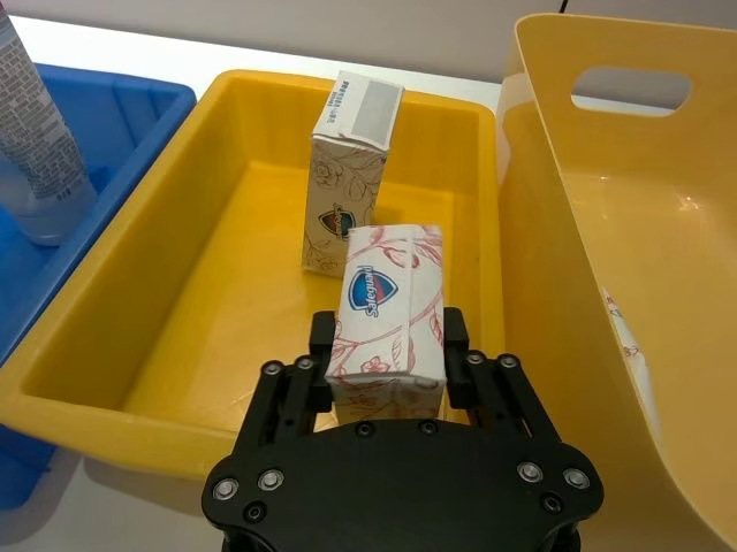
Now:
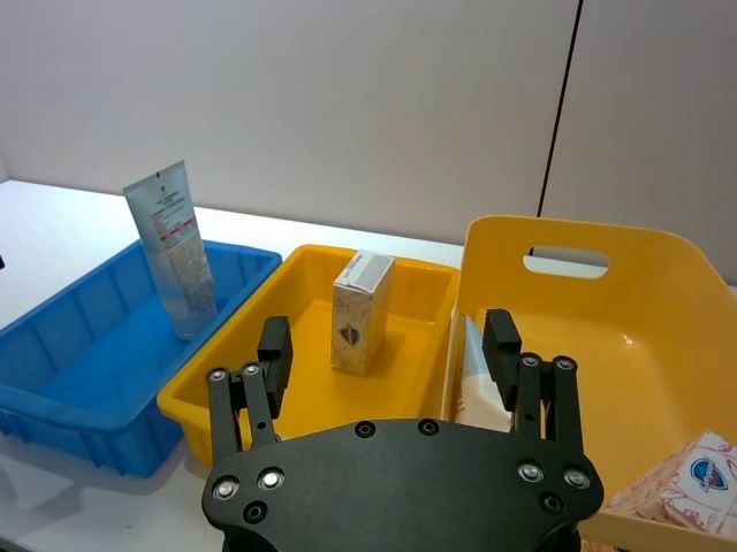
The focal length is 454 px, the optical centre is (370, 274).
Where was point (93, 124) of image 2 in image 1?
out of view
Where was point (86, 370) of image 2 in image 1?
out of view
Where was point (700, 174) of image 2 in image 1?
out of view
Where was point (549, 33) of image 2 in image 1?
out of view
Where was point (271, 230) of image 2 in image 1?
[163, 55]
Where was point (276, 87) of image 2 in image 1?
out of view
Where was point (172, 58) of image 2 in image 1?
out of view
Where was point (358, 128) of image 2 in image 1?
out of view
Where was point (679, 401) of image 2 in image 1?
out of view
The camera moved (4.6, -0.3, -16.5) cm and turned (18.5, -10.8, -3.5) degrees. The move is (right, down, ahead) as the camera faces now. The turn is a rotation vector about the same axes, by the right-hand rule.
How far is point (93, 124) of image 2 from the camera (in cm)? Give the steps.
Same point in image 1: out of view, so can't triangulate
Depth ~ 70.8 cm
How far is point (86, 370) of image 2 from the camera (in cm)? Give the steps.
Same point in image 1: out of view, so can't triangulate
Depth ~ 44.2 cm
